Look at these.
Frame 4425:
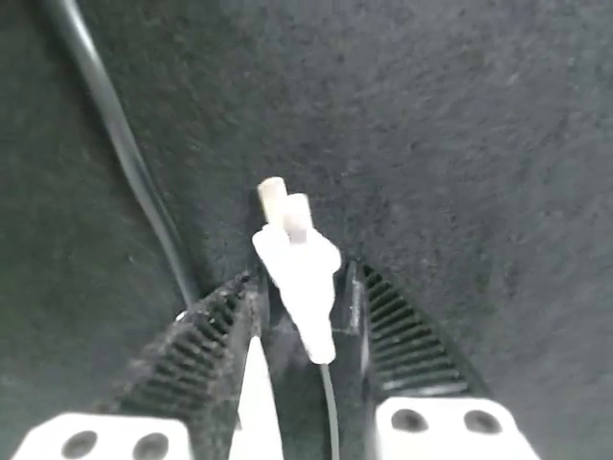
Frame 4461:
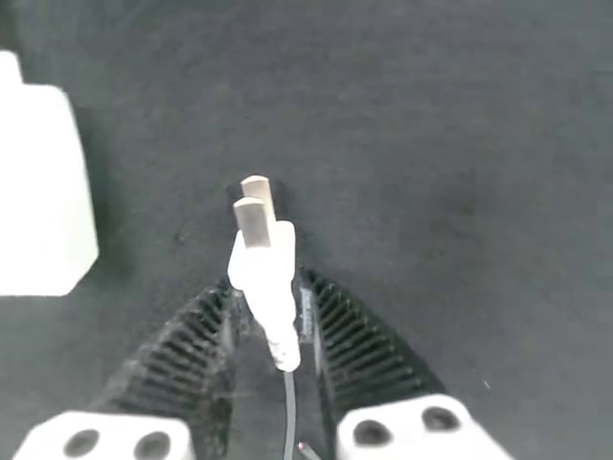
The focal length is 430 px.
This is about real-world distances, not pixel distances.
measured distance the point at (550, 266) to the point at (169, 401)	12.3 centimetres
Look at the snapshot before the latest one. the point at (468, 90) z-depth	10.6 centimetres
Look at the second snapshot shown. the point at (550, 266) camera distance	14.3 centimetres
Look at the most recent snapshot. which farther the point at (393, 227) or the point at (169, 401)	the point at (393, 227)
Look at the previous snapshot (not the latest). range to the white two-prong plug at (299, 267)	11.3 centimetres
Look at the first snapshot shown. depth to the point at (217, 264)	11.3 centimetres
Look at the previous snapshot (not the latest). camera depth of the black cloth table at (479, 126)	10.9 centimetres
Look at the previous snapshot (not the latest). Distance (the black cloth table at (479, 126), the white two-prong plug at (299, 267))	5.8 centimetres
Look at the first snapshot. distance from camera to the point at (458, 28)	10.1 centimetres
